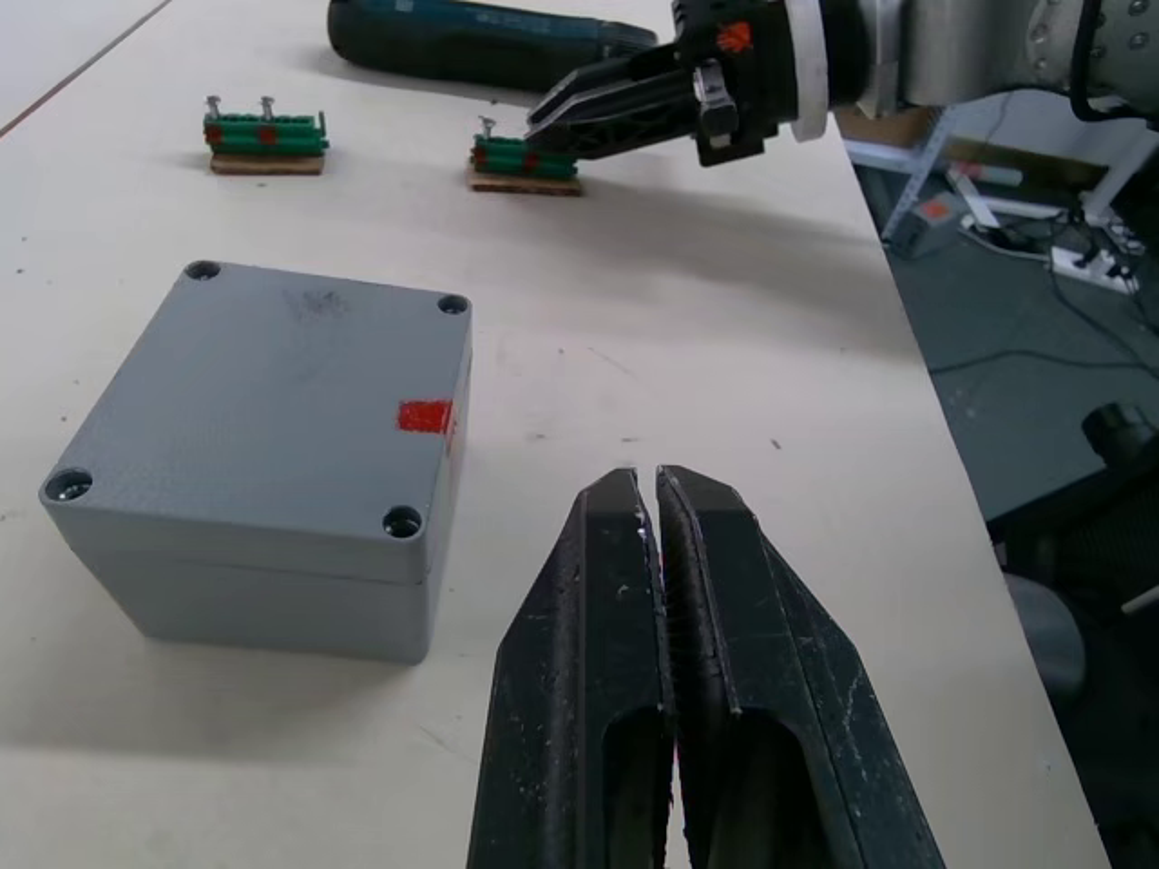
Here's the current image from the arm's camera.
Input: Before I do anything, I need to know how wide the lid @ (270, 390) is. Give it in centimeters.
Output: 7.1cm
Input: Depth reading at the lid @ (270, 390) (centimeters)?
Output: 15.3cm
